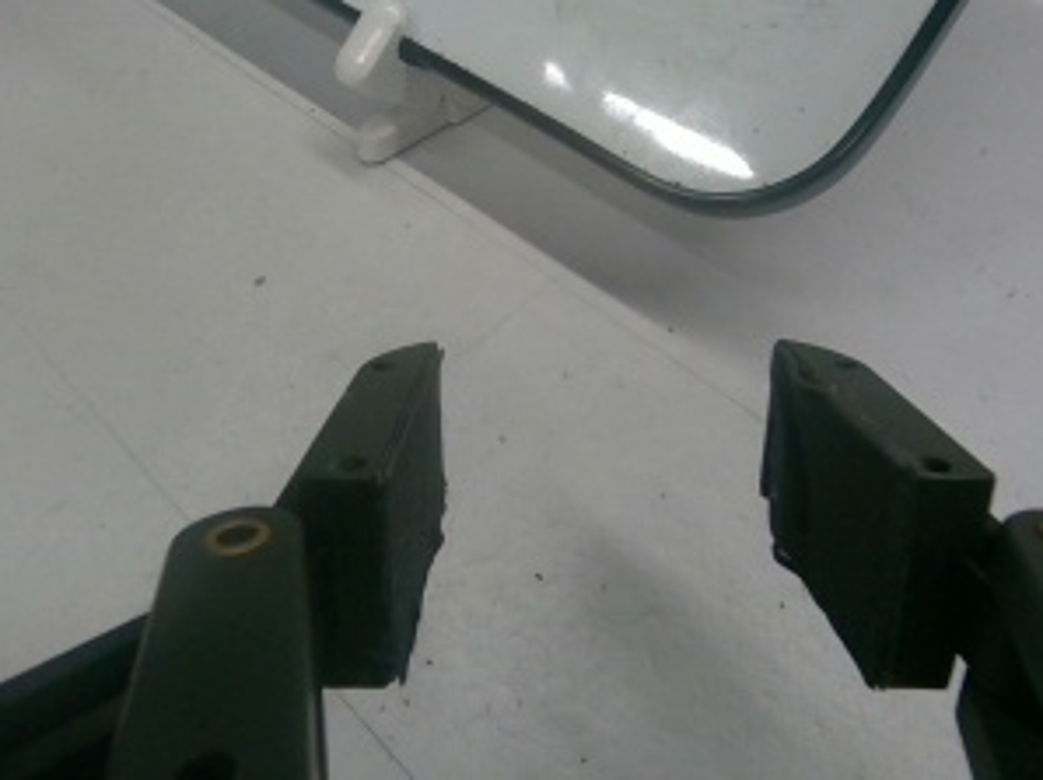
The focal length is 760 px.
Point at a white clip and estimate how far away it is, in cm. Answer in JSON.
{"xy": [432, 103], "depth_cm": 20.4}
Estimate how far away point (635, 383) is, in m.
0.163
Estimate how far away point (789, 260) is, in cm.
18.5
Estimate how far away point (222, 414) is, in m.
0.157
